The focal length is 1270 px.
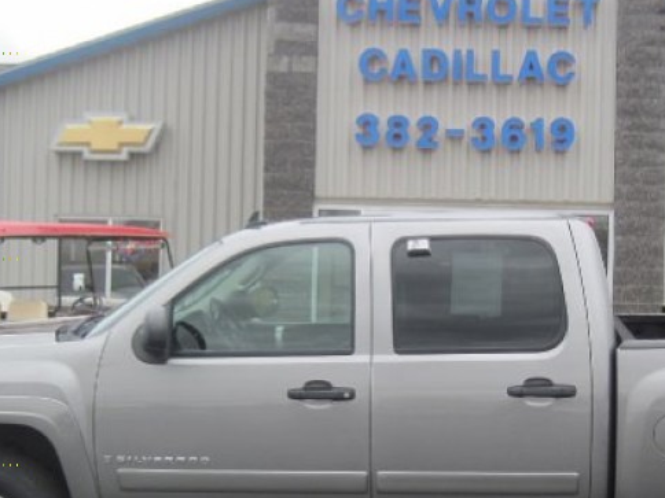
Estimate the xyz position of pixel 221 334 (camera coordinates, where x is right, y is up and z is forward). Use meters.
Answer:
(-0.48, -0.37, 5.58)

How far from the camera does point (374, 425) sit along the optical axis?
17.4ft

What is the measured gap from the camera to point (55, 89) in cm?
1822

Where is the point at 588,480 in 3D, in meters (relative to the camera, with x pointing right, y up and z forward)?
(1.07, -0.97, 5.24)

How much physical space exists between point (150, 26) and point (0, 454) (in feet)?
41.7

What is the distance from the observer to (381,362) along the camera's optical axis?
5.37 m

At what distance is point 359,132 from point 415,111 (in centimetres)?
78

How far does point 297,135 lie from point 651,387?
11.7 meters

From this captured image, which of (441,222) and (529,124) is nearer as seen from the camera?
(441,222)

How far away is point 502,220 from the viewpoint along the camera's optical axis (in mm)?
5676

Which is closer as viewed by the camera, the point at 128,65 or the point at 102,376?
the point at 102,376

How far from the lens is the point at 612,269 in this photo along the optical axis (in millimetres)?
16379

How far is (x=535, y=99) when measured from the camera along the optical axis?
644 inches

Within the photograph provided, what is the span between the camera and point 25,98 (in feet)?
60.0

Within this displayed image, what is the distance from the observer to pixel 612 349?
5.30 m

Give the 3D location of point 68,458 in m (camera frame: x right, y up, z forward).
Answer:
(-1.13, -0.90, 5.52)

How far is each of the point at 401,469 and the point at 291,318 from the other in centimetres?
81

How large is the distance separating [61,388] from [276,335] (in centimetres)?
95

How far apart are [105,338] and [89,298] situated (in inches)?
362

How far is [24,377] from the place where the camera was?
5582mm
